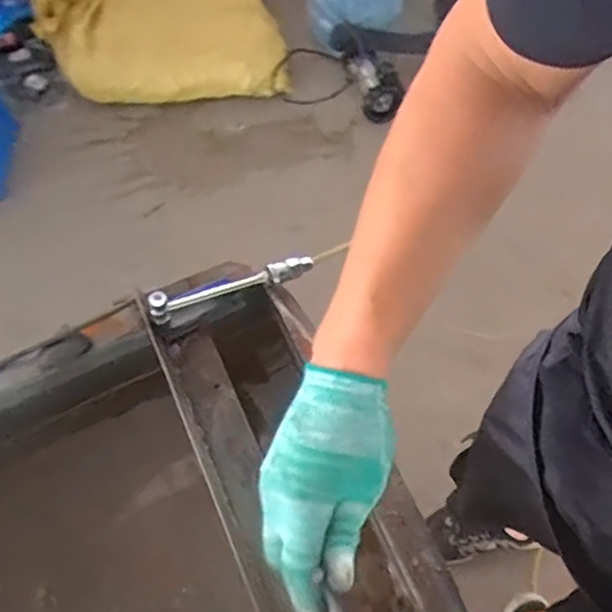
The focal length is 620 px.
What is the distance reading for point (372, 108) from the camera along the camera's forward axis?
63.25 inches

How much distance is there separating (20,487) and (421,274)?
0.548 m

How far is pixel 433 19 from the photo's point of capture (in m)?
1.802

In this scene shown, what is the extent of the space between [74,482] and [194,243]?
1.076 metres

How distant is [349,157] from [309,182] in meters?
0.136

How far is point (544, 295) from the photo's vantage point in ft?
4.468

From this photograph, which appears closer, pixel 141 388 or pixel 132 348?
pixel 132 348

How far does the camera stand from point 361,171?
70.48 inches

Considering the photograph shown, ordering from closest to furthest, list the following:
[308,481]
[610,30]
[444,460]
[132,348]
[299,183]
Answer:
[610,30] < [308,481] < [132,348] < [444,460] < [299,183]

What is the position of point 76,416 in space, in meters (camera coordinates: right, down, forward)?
(-0.261, 0.127, 0.716)

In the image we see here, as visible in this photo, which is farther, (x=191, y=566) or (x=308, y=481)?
(x=191, y=566)

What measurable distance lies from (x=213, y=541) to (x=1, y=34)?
5.124 feet

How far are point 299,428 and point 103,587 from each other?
0.459 meters

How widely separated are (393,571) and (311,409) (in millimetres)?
283

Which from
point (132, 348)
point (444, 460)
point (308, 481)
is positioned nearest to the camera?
point (308, 481)

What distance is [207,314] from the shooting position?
0.628 m

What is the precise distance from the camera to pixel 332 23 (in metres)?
1.665

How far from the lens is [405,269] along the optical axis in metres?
0.403

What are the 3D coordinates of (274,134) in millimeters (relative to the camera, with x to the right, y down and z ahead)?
(-82, -462, 1689)

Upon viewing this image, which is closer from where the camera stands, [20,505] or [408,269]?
[408,269]

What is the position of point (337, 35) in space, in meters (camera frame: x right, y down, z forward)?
(0.088, -0.736, 1.700)

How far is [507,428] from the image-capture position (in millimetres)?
555

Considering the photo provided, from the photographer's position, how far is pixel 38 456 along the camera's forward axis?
716mm
